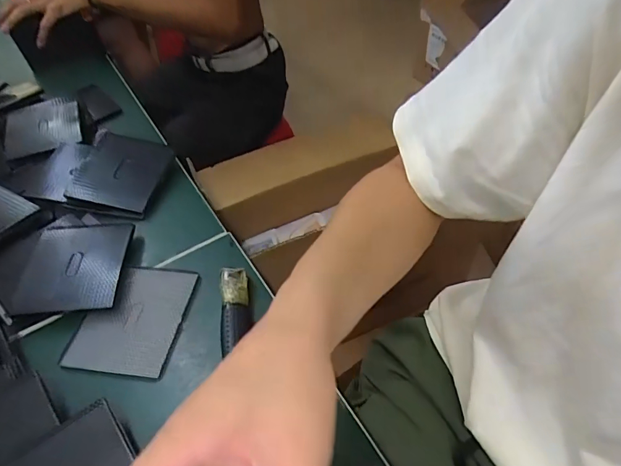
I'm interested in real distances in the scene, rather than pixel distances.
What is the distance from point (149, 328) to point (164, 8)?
0.658 metres

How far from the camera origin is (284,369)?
18.8 cm

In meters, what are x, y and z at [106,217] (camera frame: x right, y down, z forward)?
(-0.238, -0.018, 0.482)

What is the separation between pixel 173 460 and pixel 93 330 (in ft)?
0.909

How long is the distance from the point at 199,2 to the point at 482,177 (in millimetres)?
734

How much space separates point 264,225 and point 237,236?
0.069 meters

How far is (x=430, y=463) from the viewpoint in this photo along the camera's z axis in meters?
0.410

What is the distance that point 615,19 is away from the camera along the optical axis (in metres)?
0.222

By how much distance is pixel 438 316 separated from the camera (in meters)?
0.502

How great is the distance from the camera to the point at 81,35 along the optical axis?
71.6cm

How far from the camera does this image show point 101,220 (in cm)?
48.2

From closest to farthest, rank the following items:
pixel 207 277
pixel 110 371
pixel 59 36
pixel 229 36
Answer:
pixel 110 371
pixel 207 277
pixel 59 36
pixel 229 36

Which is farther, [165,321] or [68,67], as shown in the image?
[68,67]

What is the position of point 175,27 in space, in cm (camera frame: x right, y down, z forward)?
(-27.5, -41.8, 84.3)

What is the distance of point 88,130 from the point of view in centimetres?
56.3

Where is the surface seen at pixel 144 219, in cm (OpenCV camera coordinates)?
(-19.2, -1.5, 48.1)

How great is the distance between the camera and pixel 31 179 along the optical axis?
50.9 cm

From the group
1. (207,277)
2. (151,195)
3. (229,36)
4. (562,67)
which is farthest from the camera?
(229,36)

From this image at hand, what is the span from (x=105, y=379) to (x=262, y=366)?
240 mm

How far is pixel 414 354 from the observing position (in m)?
0.495

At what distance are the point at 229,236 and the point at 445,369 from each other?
0.280 metres

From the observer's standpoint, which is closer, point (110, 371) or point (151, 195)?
point (110, 371)

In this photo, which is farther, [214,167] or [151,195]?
[214,167]
